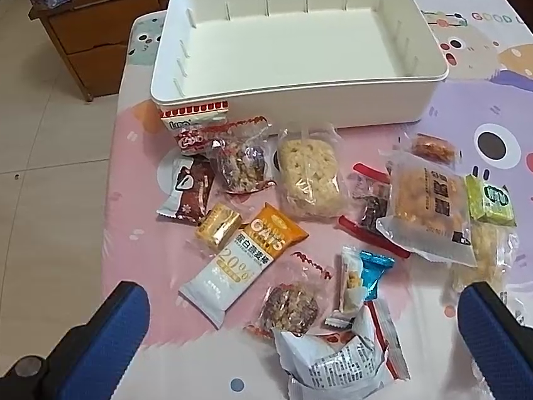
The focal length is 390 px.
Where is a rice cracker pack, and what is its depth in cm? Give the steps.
Location: (307, 177)
Edges: (303, 131), (315, 221)
Span in pixels = √((315 − 303)² + (221 − 131)²) = 91 px
Real span ≈ 9.4 cm
Depth = focal length × real span / span in pixels = 390 × 9.4 / 91 = 40.3 cm
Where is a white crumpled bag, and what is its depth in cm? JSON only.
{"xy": [334, 366], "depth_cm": 25.7}
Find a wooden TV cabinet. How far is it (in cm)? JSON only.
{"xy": [102, 4], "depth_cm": 98.0}
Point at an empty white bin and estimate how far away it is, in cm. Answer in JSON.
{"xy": [296, 48], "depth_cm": 50.6}
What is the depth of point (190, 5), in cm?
50.4
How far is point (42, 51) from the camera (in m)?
1.53
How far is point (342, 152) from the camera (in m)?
0.42
